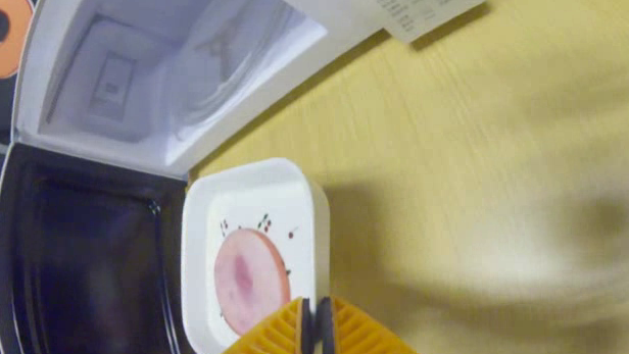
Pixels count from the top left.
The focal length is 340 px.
Now determine: the white square plate at (253, 205) or the spot at (492, 172), which is farther from the camera?
=> the white square plate at (253, 205)
Can you estimate how far the door at (88, 288) is from the table at (568, 104)? In inches, please.
=> 17.8 inches
What's the depth of the door at (88, 288) in this frame? In inches, please.
=> 10.7 inches
What's the z-distance of the table at (568, 104) from the camera? In inches, please.
=> 5.8 inches
The spot at (419, 334) vs the spot at (157, 35), which is nearer the lens?
=> the spot at (419, 334)
